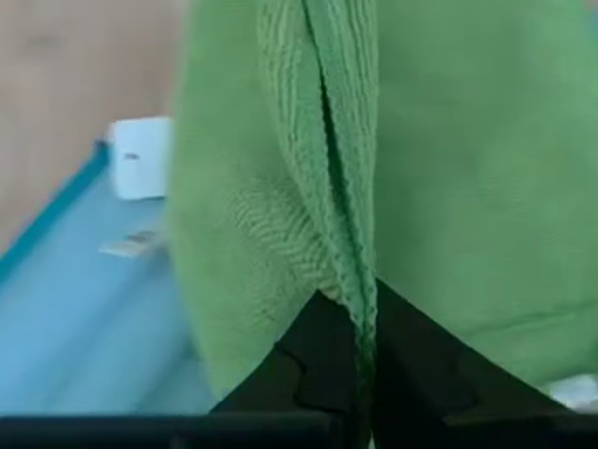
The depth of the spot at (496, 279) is 0.192 meters.
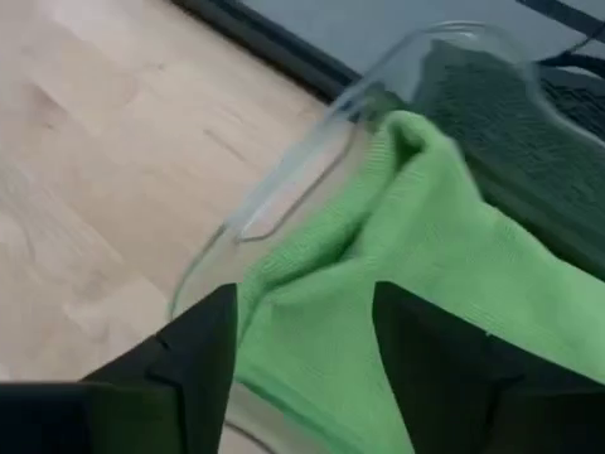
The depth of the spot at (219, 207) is 0.251 meters.
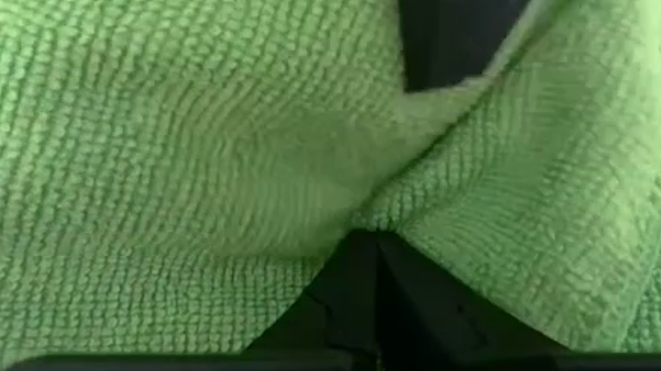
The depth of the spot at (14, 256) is 0.092 meters.
